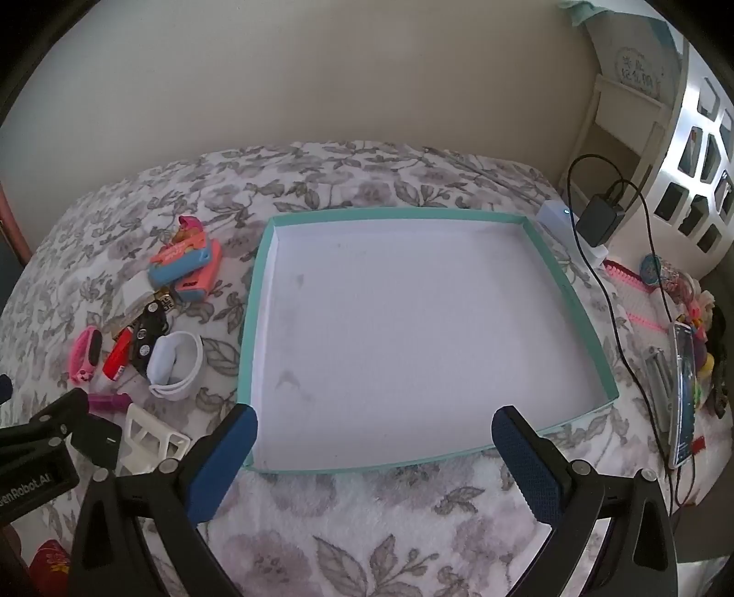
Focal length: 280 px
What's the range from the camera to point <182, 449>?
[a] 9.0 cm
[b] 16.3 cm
[b]
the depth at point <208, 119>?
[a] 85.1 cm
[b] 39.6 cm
[b]
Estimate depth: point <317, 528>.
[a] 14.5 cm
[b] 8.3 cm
[a]
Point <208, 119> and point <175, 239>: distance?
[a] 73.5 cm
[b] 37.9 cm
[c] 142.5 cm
[b]
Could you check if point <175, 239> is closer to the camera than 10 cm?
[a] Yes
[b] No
[b]
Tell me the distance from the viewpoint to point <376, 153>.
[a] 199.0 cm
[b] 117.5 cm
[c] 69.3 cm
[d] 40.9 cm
[d]
